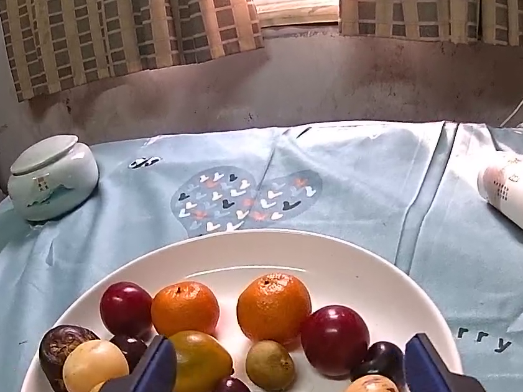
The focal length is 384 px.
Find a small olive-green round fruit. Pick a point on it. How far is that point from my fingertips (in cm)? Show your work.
Where the fingertips would meet: at (296, 347), depth ≈ 12.9 cm
Small olive-green round fruit: at (271, 364), depth ≈ 19.8 cm
Ahead = object depth - fingertip depth = 19.8 - 12.9 = 6.9 cm
Right of the fingertips ≈ -1.3 cm
Down from the fingertips ≈ 3.0 cm
Distance = √(ahead² + right² + down²) = √(6.9² + (-1.3)² + 3.0²) = 7.6 cm
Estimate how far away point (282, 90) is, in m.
0.975
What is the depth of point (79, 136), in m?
1.144
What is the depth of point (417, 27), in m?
0.695
